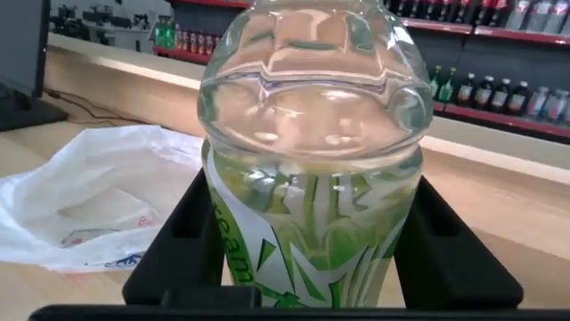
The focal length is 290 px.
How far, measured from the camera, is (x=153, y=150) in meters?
0.478

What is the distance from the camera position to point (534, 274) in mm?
394

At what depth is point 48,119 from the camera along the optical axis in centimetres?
68.9

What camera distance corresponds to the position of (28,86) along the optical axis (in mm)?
577

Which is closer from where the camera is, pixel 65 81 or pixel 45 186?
pixel 45 186

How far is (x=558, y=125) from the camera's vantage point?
1.503 m

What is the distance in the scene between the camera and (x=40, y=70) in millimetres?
572

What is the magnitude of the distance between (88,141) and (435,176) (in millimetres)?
540

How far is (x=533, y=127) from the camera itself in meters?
1.526

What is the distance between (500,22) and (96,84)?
1.878 metres

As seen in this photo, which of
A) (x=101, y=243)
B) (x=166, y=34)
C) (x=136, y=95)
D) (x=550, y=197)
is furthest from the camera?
(x=166, y=34)

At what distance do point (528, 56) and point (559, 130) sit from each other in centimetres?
43.3

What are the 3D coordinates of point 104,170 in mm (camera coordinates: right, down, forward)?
(-275, 15, 443)

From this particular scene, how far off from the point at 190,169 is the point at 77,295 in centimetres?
23.8

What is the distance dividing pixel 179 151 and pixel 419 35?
5.862ft

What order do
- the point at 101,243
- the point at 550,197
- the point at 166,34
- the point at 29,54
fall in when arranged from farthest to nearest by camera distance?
the point at 166,34, the point at 29,54, the point at 550,197, the point at 101,243

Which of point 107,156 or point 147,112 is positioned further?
point 147,112

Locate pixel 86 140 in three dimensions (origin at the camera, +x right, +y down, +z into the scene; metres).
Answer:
(-0.285, -0.030, 0.417)

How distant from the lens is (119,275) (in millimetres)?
325

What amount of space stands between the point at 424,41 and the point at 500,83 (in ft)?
1.618

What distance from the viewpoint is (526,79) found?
5.314ft

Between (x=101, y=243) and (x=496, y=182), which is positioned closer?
(x=101, y=243)

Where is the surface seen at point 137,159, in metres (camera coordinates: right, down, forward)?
(-0.237, -0.003, 0.468)
